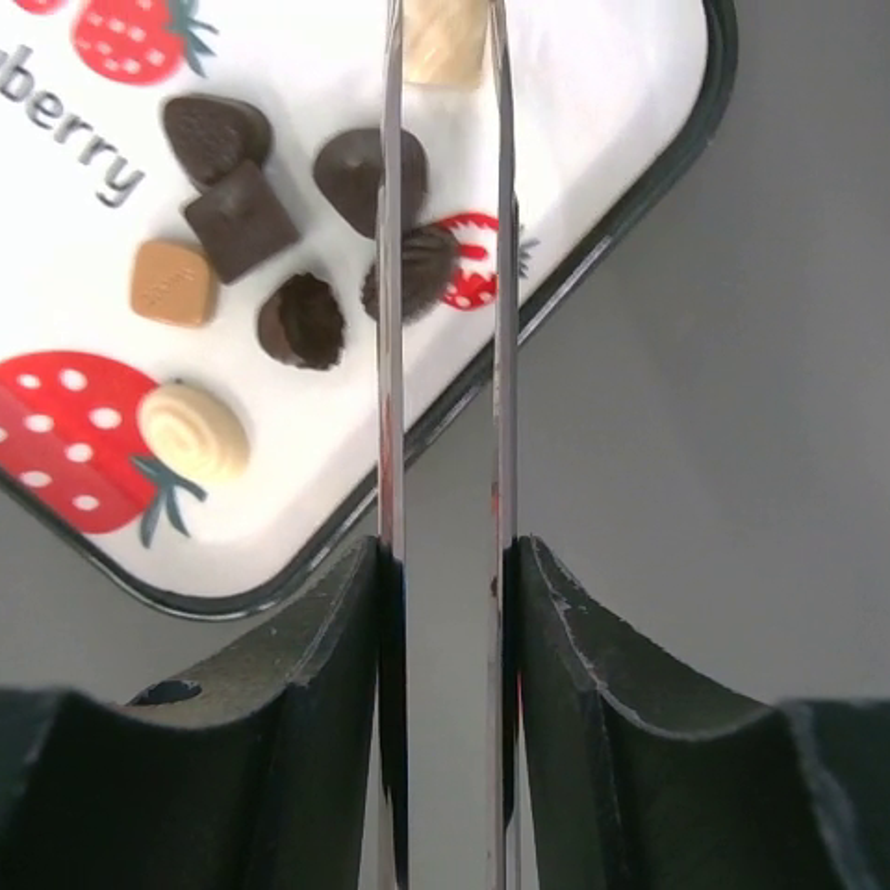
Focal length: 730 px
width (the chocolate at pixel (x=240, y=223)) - 3 centimeters
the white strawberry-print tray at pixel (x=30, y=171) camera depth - 23 centimeters
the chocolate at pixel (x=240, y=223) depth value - 22 centimeters
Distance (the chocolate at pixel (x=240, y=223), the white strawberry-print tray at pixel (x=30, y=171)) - 8 centimeters
